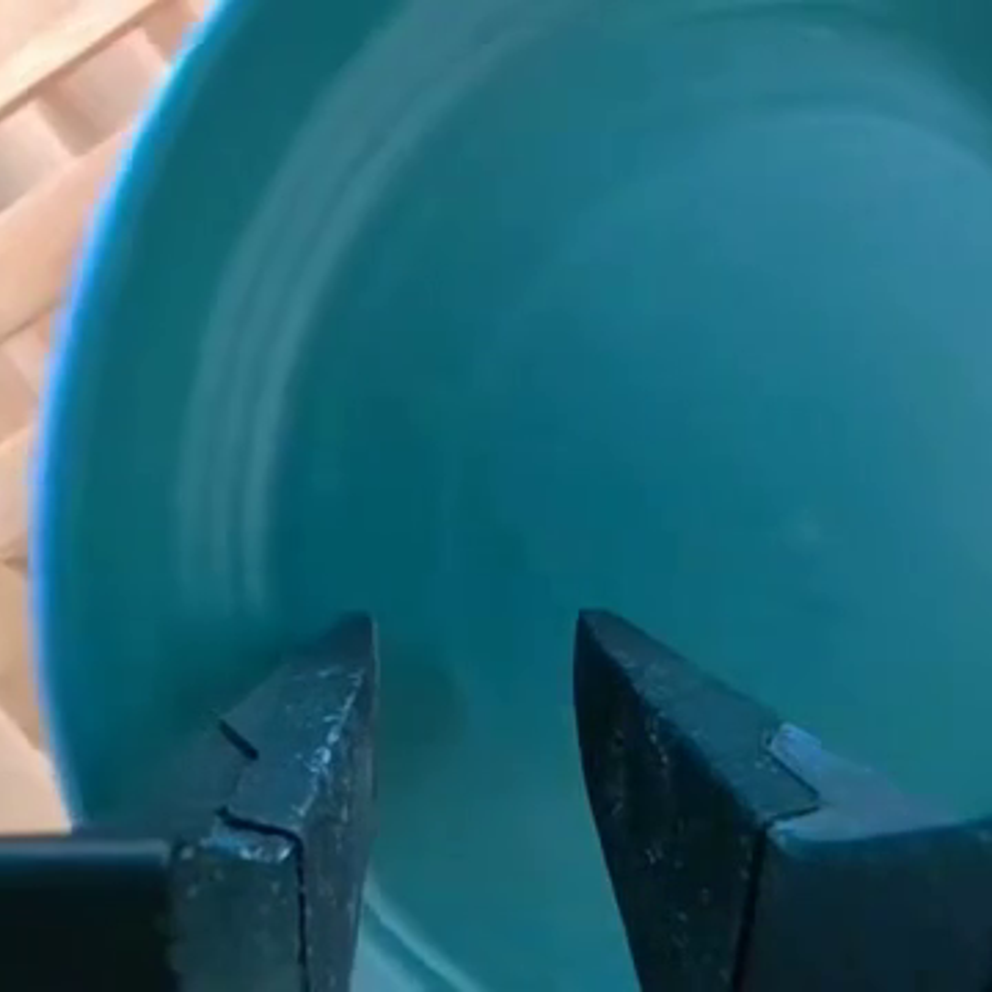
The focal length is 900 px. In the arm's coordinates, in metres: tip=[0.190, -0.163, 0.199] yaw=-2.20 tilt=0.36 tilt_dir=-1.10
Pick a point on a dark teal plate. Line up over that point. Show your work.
Dark teal plate: at (715, 414)
Going straight down, the gripper lands at: (465, 635)
Error right in the image ≈ 0.036 m
Error up in the image ≈ 0.029 m
Image right, in the arm's axes = (cos(yaw), sin(yaw)) = (cos(-2.20), sin(-2.20)) = (-0.589, -0.808)
Image up, in the arm's axes = (-sin(yaw), cos(yaw)) = (0.808, -0.589)
Move = error right × image right + error up × image up = 0.036 × (-0.589, -0.808) + 0.029 × (0.808, -0.589) = (0.002, -0.046) m
New position = tip + move = (0.190, -0.163) + (0.002, -0.046) = (0.192, -0.209) m
Length of the move = √(0.002² + (-0.046)²) = 0.046 m
Lined up before moving (within 0.02 m)? 0.046 ≥ 0.02, so no
